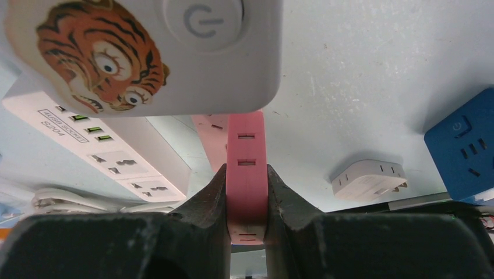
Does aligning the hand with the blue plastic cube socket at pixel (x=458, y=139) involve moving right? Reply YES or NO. YES
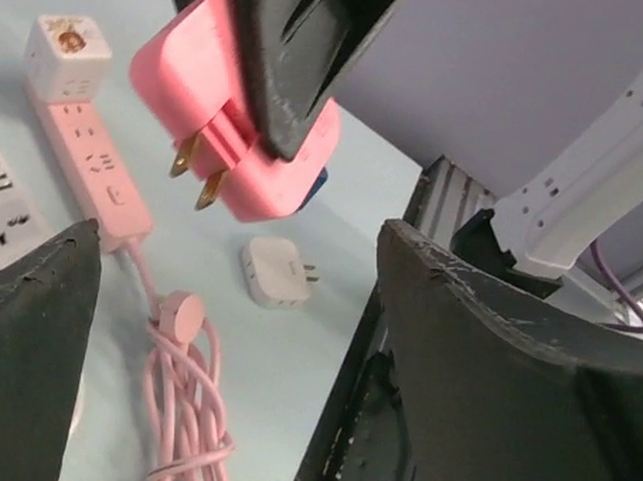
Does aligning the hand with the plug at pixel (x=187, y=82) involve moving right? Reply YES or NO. NO
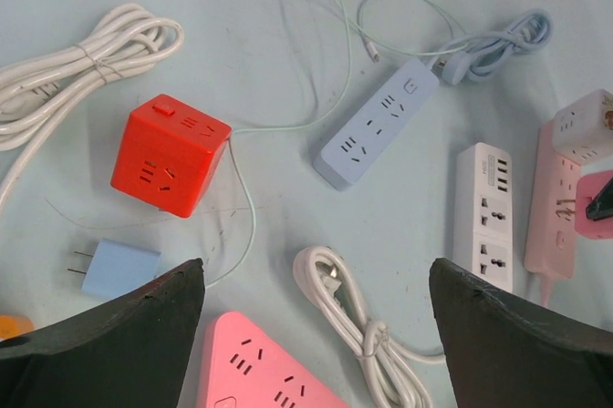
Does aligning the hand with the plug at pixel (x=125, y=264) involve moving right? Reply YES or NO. NO
